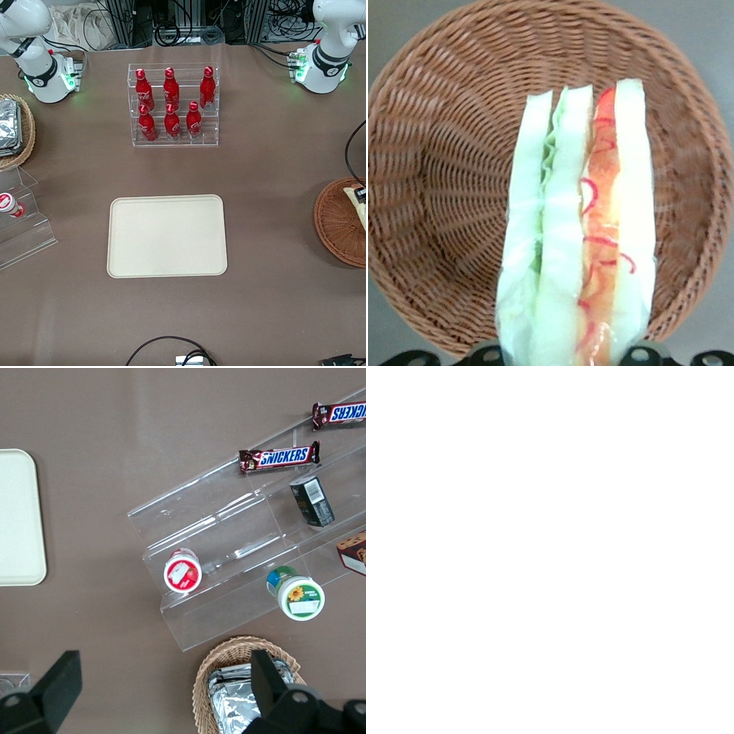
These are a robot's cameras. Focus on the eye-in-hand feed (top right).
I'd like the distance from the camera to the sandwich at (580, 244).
13.1 cm

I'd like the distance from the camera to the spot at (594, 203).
13.9 cm

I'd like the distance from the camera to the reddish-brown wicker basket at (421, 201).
38.3 cm

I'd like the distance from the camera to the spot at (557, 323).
11.8 cm

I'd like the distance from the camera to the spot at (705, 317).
35.7 cm

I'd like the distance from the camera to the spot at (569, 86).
34.0 cm

